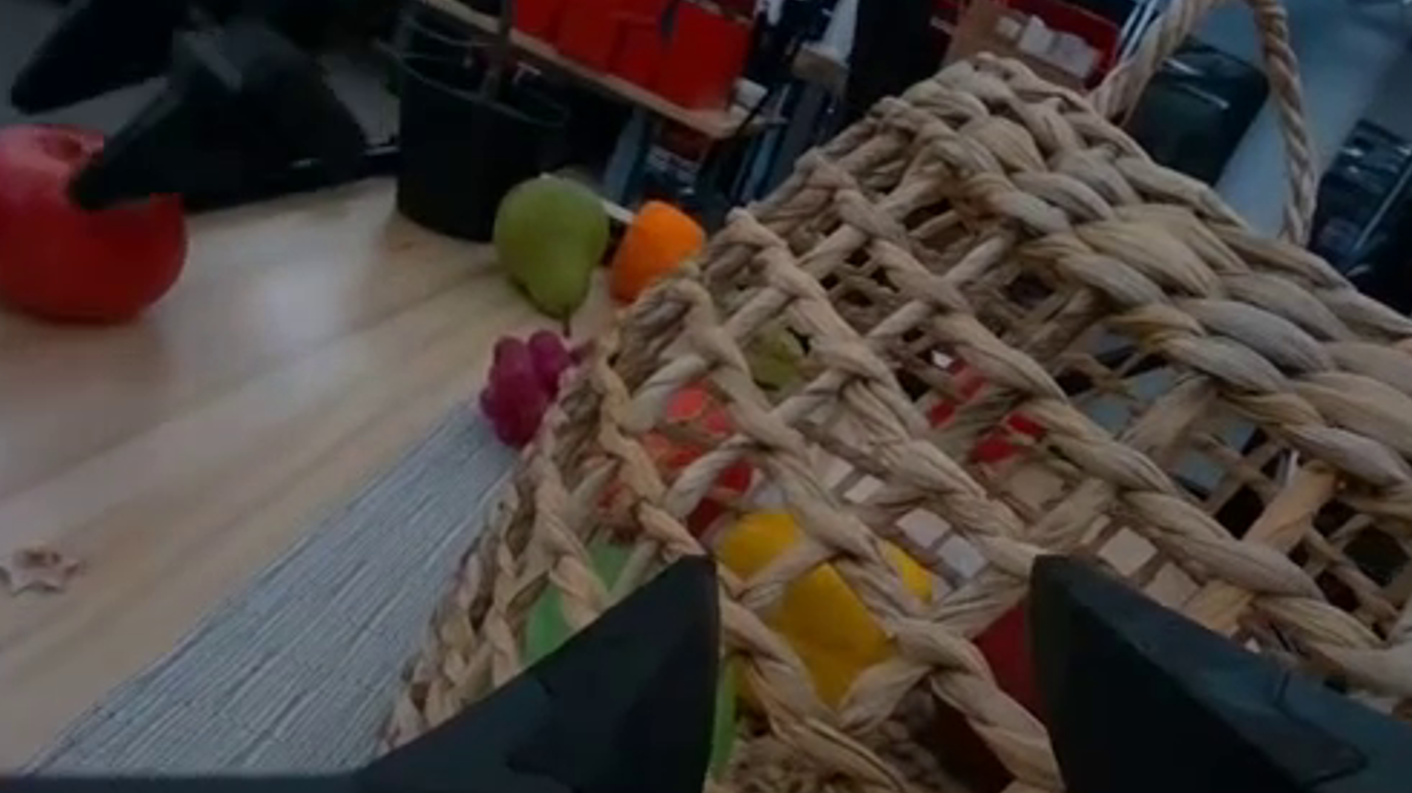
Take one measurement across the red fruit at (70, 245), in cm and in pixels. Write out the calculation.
Actual span ≈ 8.0 cm
Endpoints: (70, 130), (70, 320)
Span in the image = 320 - 130 = 190 px
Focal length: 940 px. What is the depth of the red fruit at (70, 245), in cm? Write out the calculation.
Depth = focal length * actual span / span in the image = 940 * 8.0 / 190 = 39.6 cm
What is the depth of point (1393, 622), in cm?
12.8
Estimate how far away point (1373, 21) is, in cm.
371.2
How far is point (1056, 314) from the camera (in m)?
0.158
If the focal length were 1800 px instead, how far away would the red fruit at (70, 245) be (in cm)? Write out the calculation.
Depth = focal length * actual span / span in the image = 1800 * 8.0 / 190 = 75.8 cm
